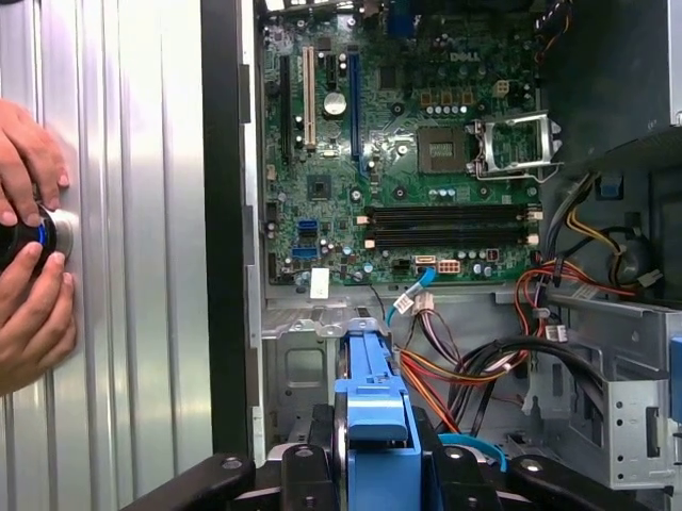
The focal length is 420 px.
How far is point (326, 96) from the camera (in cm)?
37.0
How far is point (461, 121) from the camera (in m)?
0.38
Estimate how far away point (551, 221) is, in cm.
38.3
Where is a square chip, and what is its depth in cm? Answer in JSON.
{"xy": [439, 144], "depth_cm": 37.6}
